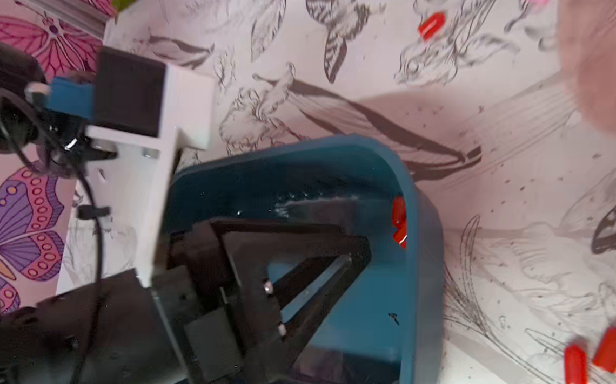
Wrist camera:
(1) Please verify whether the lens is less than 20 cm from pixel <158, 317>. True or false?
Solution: true
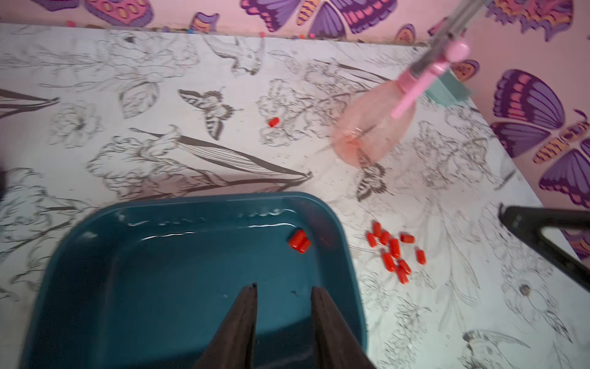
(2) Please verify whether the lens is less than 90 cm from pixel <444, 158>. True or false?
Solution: true
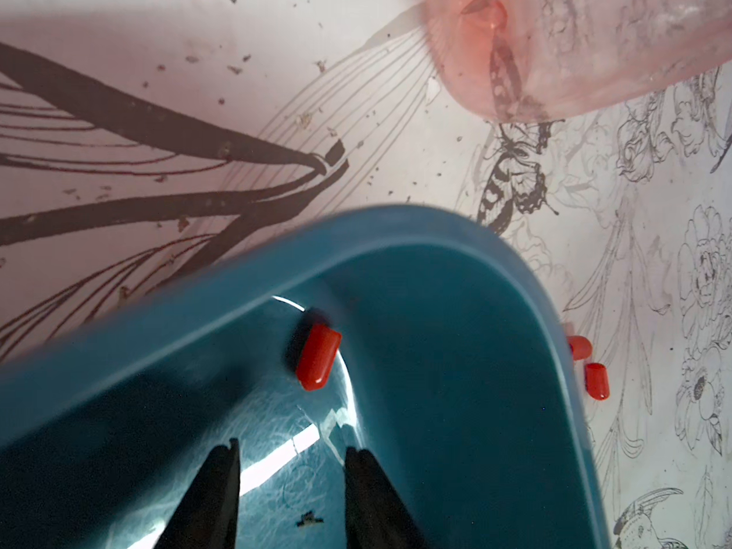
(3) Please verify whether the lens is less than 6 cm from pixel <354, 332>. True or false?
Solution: false
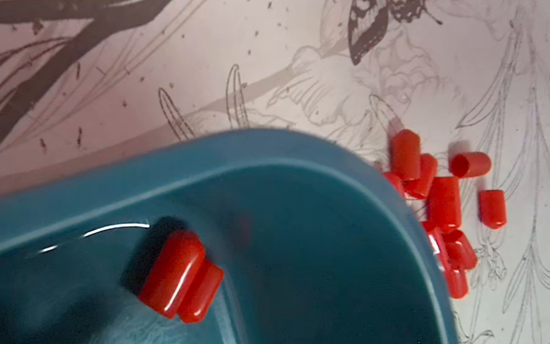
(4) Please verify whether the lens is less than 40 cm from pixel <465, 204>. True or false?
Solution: true
